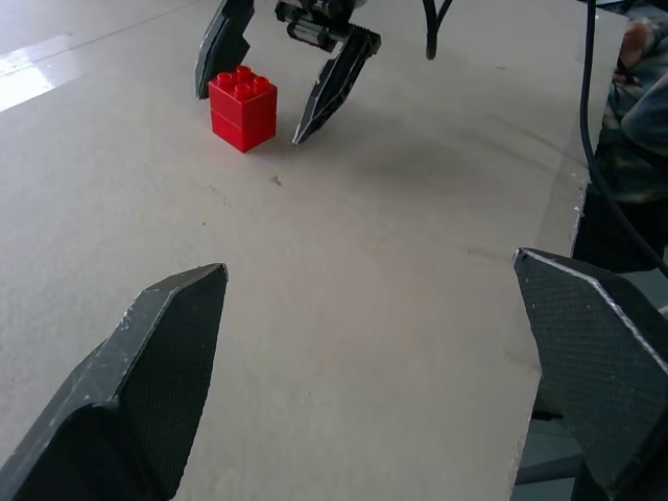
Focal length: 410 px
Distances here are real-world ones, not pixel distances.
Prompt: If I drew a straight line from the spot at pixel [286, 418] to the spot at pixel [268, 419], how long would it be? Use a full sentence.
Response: Measured in 3D, the distance from the spot at pixel [286, 418] to the spot at pixel [268, 419] is 0.7 centimeters.

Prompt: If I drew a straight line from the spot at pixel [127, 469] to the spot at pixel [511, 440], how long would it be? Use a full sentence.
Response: Measured in 3D, the distance from the spot at pixel [127, 469] to the spot at pixel [511, 440] is 15.6 centimeters.

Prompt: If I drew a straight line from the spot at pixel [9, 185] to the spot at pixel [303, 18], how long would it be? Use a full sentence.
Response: Measured in 3D, the distance from the spot at pixel [9, 185] to the spot at pixel [303, 18] is 19.4 centimeters.

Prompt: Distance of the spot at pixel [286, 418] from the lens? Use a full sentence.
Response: The camera sees the spot at pixel [286, 418] at a depth of 16.2 centimeters.

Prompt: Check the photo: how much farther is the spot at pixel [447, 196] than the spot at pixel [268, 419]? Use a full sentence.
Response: How much farther the spot at pixel [447, 196] is than the spot at pixel [268, 419] from the camera: 9.9 centimeters.

